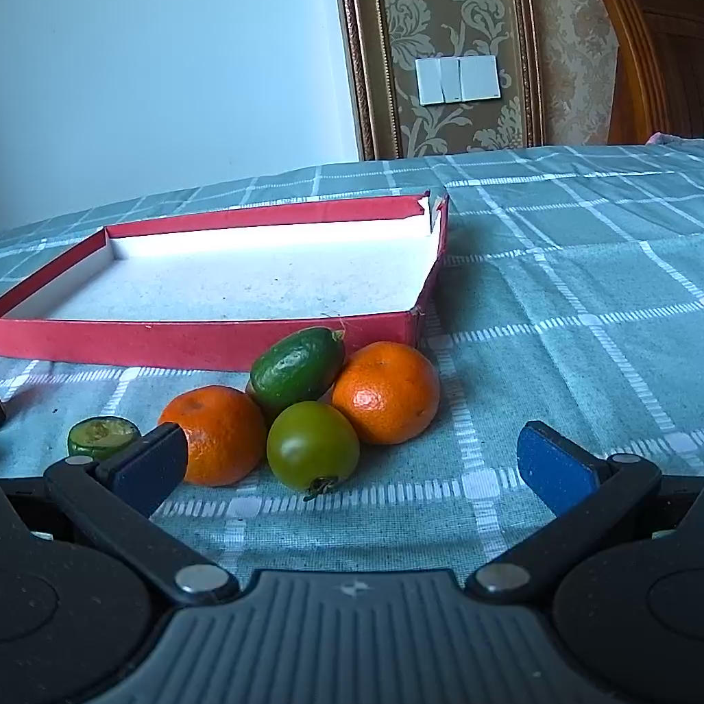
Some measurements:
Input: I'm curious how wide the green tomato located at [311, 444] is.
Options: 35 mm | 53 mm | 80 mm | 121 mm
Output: 35 mm
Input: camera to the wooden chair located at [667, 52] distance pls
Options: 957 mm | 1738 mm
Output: 957 mm
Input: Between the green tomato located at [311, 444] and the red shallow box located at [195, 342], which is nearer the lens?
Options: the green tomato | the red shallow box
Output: the green tomato
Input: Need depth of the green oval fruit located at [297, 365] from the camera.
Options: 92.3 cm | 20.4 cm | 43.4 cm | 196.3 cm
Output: 20.4 cm
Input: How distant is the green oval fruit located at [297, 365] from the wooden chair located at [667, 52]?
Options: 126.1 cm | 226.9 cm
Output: 126.1 cm
